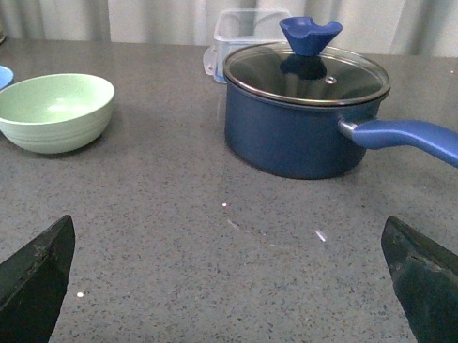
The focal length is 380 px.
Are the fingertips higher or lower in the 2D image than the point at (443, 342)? Higher
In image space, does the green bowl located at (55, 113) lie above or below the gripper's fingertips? Above
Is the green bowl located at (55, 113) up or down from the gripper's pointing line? Down
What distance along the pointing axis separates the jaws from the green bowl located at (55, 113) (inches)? 13.9 in
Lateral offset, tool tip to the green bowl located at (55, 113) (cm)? Left 18.1 cm
